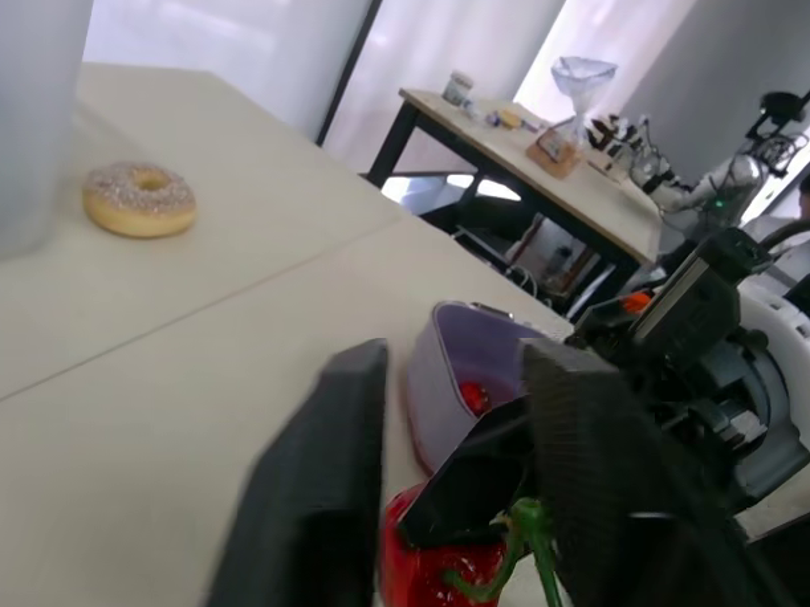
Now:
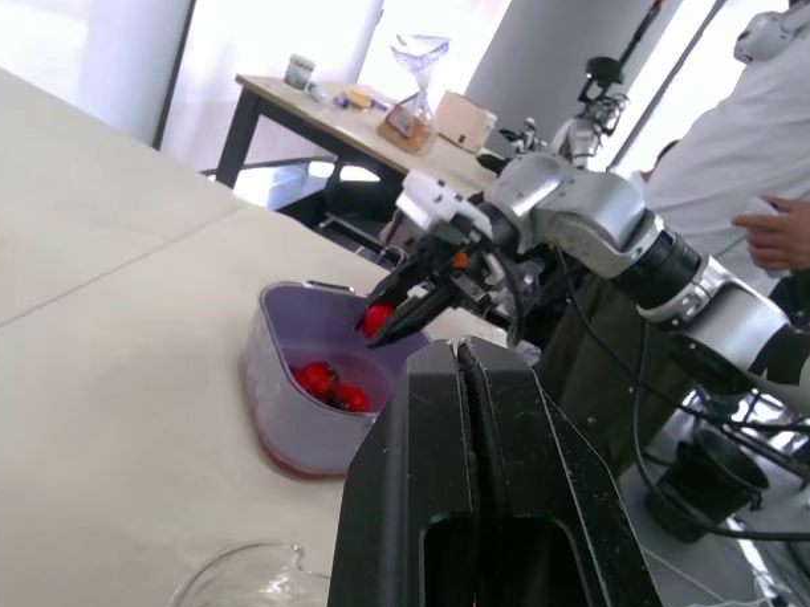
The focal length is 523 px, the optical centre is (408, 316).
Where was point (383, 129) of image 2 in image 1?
[533, 151]
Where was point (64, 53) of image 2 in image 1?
[260, 62]
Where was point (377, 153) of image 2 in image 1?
[525, 175]
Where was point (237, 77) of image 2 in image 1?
[401, 91]
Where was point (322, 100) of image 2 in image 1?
[476, 117]
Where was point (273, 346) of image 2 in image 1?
[444, 362]
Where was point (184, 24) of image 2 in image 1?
[362, 38]
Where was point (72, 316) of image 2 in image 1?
[262, 305]
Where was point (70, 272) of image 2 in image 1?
[262, 264]
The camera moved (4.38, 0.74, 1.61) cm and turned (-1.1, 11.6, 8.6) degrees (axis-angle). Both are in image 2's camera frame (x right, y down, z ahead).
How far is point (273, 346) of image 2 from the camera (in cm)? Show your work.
Match in image 1: (444, 362)
Lens distortion: small
Without the rotation = (444, 362) rotated by (1.1, -11.6, -8.6) degrees = (344, 354)
Parallax in x = 344 - 273 = 71 px
Pixels from centre = 344 - 408 = -64 px
Depth = (focal length * move right - pixels from centre * move ahead) / parallax = (523 * 4.38 - (-64) * 1.61) / 71 = (2290.74 - (-103.04)) / 71 = 2393.78 / 71 = 33.7 cm
